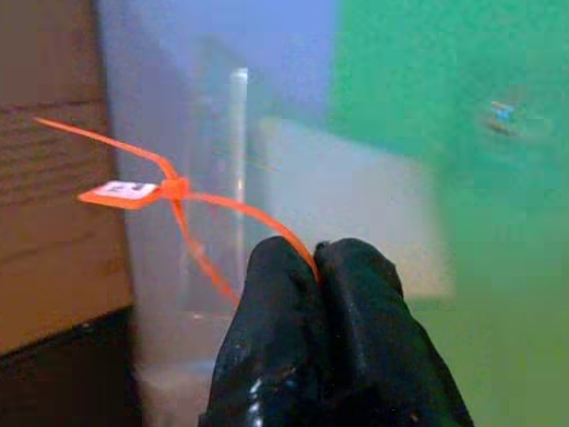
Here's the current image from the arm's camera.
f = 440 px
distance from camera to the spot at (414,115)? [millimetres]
Roughly 204 mm

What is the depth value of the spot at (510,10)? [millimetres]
Roughly 163 mm

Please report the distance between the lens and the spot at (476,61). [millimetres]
Roughly 176 mm

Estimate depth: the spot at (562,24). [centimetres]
Roughly 15.3 cm

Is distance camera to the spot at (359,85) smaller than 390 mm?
Yes

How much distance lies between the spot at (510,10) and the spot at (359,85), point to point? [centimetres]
Roughly 7.6 cm

